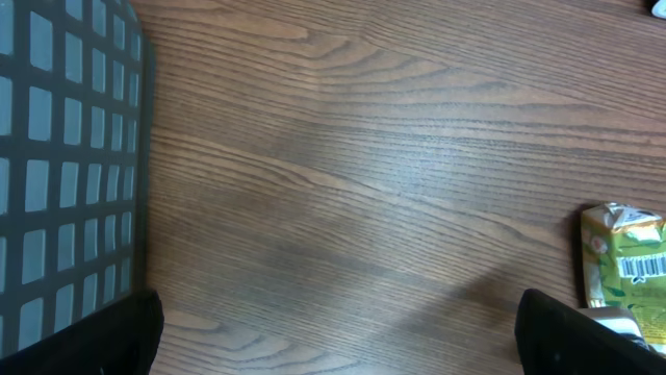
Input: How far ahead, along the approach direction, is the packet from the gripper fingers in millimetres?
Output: Approx. 157 mm.
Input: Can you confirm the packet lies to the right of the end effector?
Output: yes
